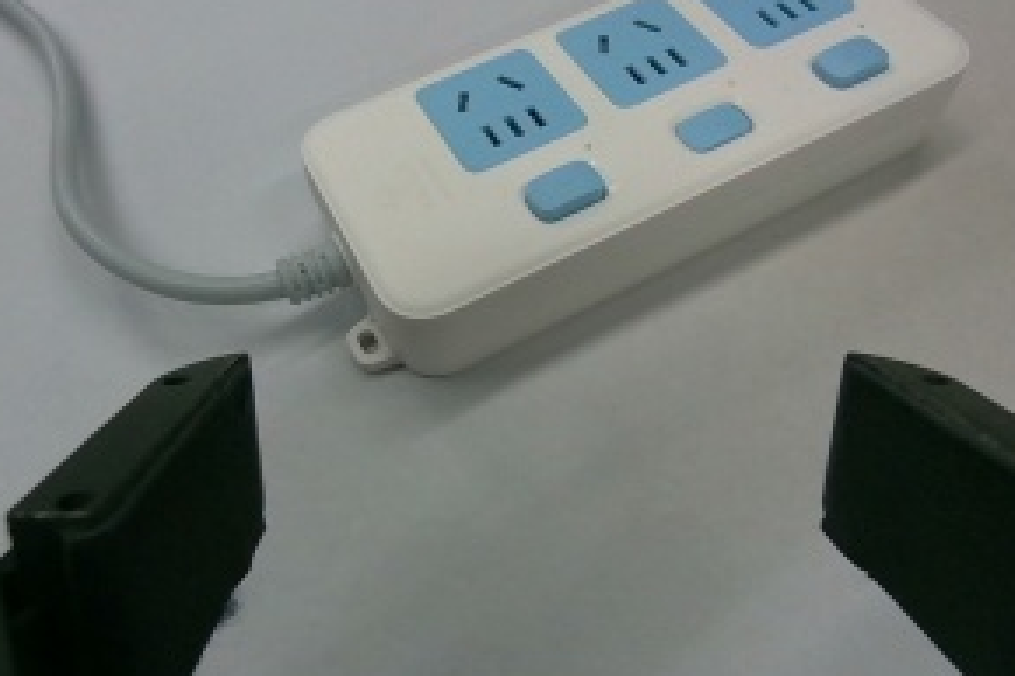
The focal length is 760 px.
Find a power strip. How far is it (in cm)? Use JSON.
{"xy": [530, 176], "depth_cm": 18.1}
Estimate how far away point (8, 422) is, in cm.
19.2
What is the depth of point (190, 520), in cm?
7.8
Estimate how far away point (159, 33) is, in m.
0.265
